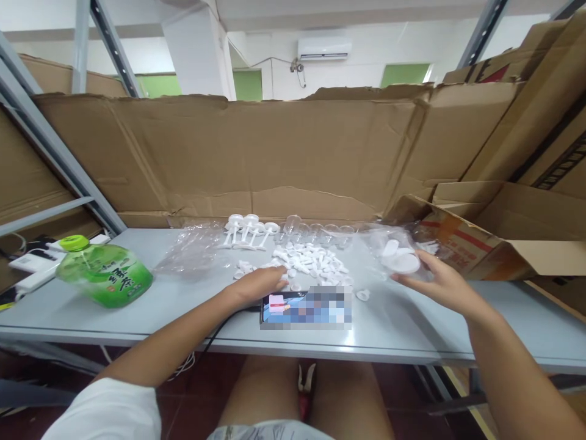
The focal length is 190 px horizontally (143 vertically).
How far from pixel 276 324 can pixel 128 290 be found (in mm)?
300

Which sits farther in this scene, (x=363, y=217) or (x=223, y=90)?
(x=223, y=90)

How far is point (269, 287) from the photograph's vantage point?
36.2 centimetres

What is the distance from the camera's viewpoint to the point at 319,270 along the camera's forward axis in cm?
46.2

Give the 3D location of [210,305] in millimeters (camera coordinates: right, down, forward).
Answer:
(-132, 178, 296)

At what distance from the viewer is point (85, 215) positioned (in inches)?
22.55

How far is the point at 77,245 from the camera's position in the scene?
28.3 centimetres

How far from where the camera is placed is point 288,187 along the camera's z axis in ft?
1.86

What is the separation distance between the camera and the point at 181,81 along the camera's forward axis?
158.0 cm

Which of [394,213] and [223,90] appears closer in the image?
[394,213]

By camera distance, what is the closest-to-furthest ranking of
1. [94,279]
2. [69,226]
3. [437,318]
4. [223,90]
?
[94,279]
[437,318]
[69,226]
[223,90]

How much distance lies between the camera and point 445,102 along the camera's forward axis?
15.95 inches

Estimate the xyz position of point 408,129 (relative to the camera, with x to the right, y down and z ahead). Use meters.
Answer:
(0.254, -0.265, 0.448)

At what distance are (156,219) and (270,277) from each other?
51.7 cm

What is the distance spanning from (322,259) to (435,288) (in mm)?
234

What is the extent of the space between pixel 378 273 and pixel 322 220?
247 mm

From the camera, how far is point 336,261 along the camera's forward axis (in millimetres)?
490

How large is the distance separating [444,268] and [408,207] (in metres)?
0.33

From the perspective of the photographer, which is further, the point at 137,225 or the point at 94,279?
the point at 137,225

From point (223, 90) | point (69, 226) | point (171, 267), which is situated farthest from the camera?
point (223, 90)

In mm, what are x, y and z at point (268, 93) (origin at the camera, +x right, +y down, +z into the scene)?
(-372, -2478, 2827)

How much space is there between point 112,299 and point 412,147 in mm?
756

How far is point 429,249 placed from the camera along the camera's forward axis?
1.664ft
